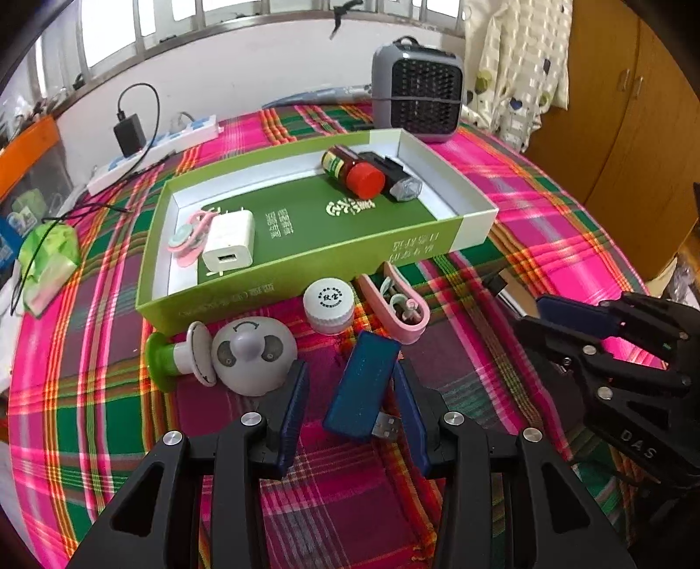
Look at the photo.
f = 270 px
Question: How much is the distance from the red-capped bottle near (354, 172) to the white charger near (230, 240)? Round it. Don't use digits.
Answer: Eleven centimetres

Question: 6 centimetres: is the white charger near (230, 240) farther than that from the camera?
Answer: Yes

Question: Would you say the white cap near (330, 301) or the pink clip near (186, 232) is farther from the camera?
Answer: The pink clip

Question: closest to cam between the red-capped bottle near (354, 172) and the green box near (302, 280)?
Answer: The green box

Question: Please compute the straight-line distance between the blue USB stick near (362, 389) and the green box near (302, 280). Round it. Don't use digits.
Answer: Seven centimetres

Question: Let me know the depth of the blue USB stick near (362, 389). Round it. Don't use digits.
Answer: Twelve centimetres

Question: Straight-line distance, the white cap near (330, 301) to the pink clip near (186, 232)? Round it. Don't use digits.
Answer: Twelve centimetres

Question: Which of the surface at (216, 183) or the surface at (322, 338) is the shorter distance from the camera?
Answer: The surface at (322, 338)

